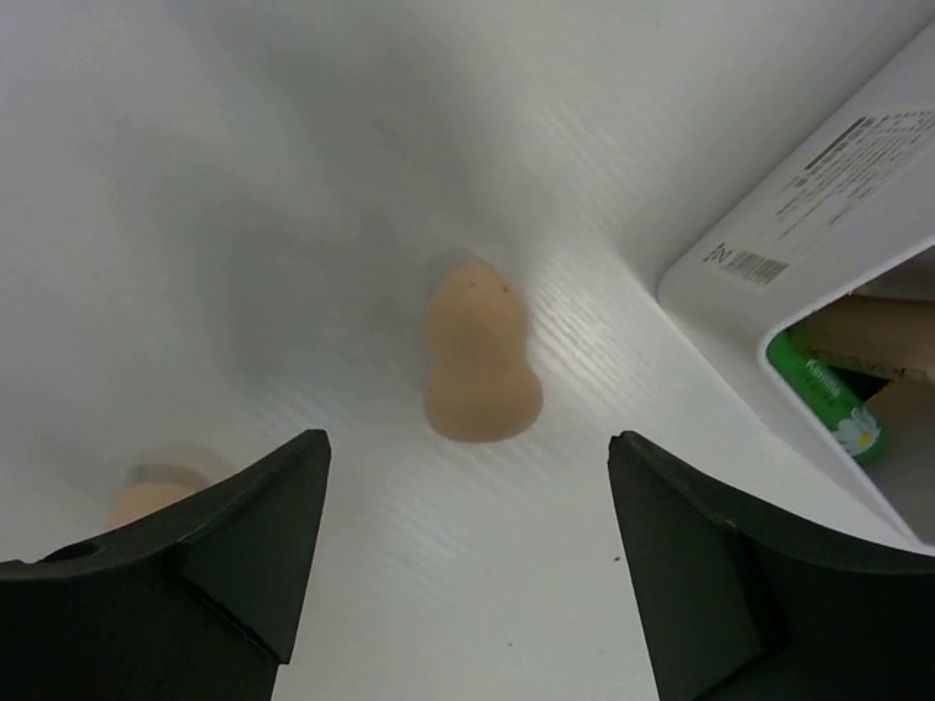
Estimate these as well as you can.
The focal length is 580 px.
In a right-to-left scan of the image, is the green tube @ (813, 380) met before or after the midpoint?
before

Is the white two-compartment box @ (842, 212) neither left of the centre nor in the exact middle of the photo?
yes

